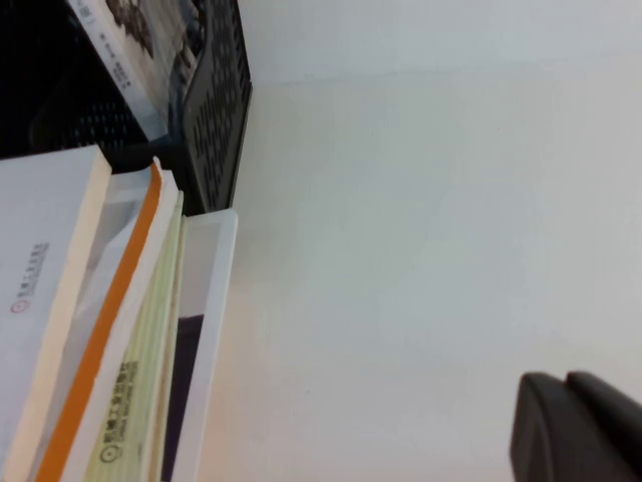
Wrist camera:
i need the depth for point [597, 46]
=> 550 millimeters.
Camera-to-point [426, 348] range?
=> 328 millimeters.
Depth to point [269, 303], please.
=> 359 millimeters.
